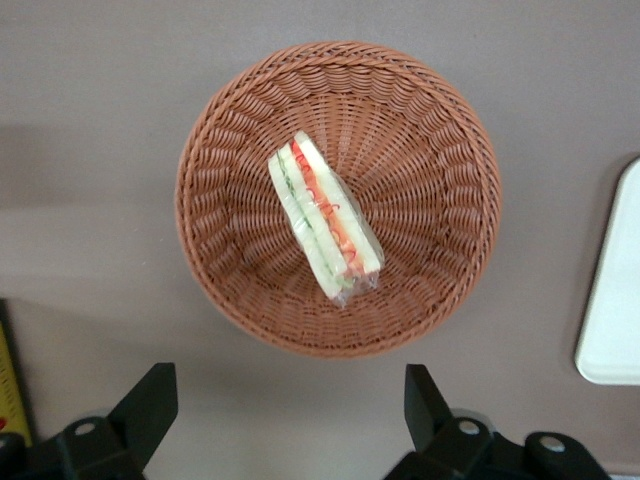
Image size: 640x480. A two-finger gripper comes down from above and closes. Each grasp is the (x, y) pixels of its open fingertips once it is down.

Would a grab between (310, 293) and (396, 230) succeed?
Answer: Yes

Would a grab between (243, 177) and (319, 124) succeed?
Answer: No

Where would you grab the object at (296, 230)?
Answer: [[303, 278], [384, 221]]

